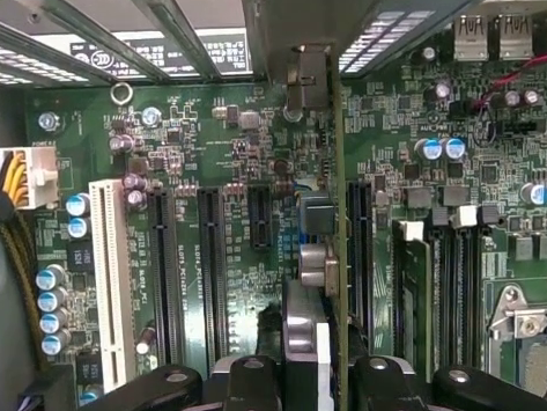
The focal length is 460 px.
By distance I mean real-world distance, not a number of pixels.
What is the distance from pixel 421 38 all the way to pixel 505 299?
0.13m

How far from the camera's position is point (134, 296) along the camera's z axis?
0.635 ft

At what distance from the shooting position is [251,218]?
18.8 centimetres

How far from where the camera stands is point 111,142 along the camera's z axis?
0.581ft

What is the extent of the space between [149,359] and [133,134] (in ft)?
0.31

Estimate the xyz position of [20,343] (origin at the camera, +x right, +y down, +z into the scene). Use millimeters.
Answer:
(-103, 56, 188)

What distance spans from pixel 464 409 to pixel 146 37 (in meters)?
0.11

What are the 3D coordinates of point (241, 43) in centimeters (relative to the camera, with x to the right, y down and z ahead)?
(-0.9, -4.5, 12.6)

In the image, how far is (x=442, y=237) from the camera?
182 mm

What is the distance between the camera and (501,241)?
0.642ft

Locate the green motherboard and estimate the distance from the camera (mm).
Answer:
(202, 146), 188 mm

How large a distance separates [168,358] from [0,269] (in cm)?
7.6

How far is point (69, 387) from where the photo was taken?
0.629 ft

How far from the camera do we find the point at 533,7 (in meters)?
0.16

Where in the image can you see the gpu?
(337, 250)

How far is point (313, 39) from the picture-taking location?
116mm
